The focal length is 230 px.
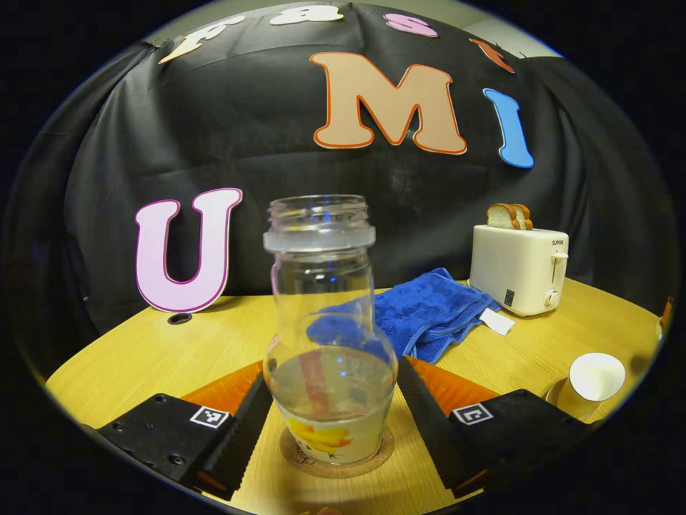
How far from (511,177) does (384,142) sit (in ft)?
1.401

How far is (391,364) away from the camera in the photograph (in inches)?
3.80

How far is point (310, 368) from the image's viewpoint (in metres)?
0.081

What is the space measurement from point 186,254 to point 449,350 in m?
0.616

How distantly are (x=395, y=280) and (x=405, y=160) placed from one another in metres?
0.342

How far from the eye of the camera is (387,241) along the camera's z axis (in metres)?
0.546

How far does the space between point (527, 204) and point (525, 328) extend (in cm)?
50.5

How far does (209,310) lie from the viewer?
1.425 feet

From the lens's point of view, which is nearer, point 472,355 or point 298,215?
point 298,215

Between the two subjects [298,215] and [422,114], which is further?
[422,114]

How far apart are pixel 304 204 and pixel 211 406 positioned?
10.7 centimetres

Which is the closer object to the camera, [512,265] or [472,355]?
[472,355]

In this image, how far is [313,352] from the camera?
0.082 m

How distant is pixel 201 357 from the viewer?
252 mm

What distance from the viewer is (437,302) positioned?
352 millimetres

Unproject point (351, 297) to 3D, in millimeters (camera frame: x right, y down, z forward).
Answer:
(3, 16, 79)

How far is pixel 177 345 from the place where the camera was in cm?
27.1

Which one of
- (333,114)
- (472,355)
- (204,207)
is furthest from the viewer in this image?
(204,207)

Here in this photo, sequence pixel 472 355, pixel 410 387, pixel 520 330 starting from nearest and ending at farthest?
pixel 410 387 < pixel 472 355 < pixel 520 330

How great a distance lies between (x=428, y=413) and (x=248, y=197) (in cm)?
52.9

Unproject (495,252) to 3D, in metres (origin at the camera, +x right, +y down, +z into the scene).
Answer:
(0.305, -0.012, 0.386)

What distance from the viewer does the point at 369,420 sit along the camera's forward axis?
87mm

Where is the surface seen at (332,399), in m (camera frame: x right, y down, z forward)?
(-0.004, 0.068, 0.080)
